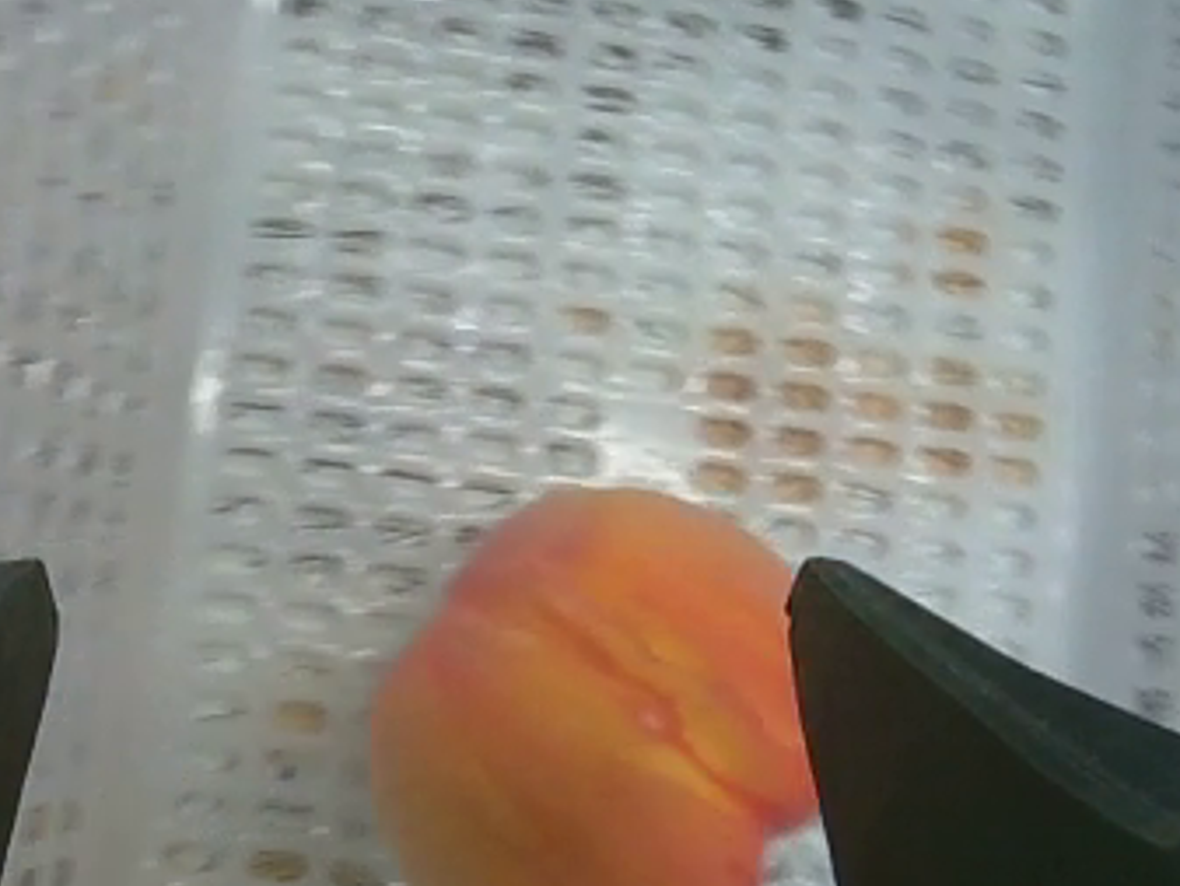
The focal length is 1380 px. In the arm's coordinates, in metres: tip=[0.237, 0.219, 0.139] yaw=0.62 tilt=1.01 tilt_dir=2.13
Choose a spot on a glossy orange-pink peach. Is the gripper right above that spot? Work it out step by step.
Glossy orange-pink peach: at (586, 723)
Spot straight below the gripper: (362, 604)
Error right in the picture ~ 0.029 m
Error up in the picture ~ -0.017 m
Picture right, in the arm's axes = (cos(yaw), sin(yaw)) = (cos(0.62), sin(0.62)) = (0.814, 0.581)
Picture up, in the arm's axes = (-sin(yaw), cos(yaw)) = (-0.581, 0.814)
Move = error right * picture right + error up * picture up = 0.029 * (0.814, 0.581) + (-0.017) * (-0.581, 0.814) = (0.033, 0.003) m
New position = tip + move = (0.237, 0.219) + (0.033, 0.003) = (0.270, 0.222) m
Distance to move = sqrt(0.033**2 + 0.003**2) = 0.033 m
Lined up (within 0.02 m)? 0.033 >= 0.02, so no
